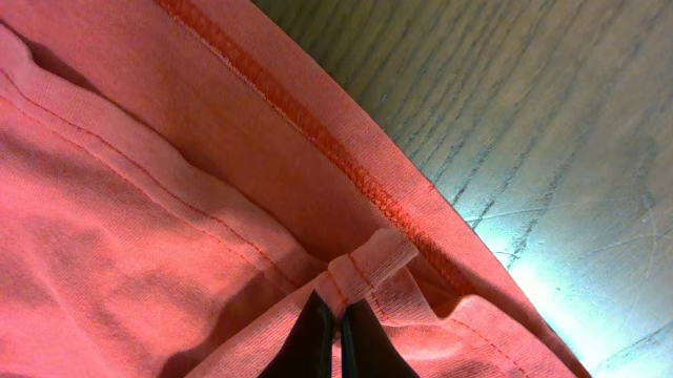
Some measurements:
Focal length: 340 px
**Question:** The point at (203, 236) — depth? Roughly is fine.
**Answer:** 110mm from the camera.

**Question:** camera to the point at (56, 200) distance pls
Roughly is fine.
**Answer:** Estimated at 109mm.

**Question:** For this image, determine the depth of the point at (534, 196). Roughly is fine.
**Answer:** Its depth is about 108mm.

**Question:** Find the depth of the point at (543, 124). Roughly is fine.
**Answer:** Close to 101mm.

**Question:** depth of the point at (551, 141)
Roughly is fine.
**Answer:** Close to 102mm.

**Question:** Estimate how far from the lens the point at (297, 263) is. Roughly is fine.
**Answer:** Somewhere near 108mm.

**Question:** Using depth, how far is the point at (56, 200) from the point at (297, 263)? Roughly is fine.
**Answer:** Just about 80mm.

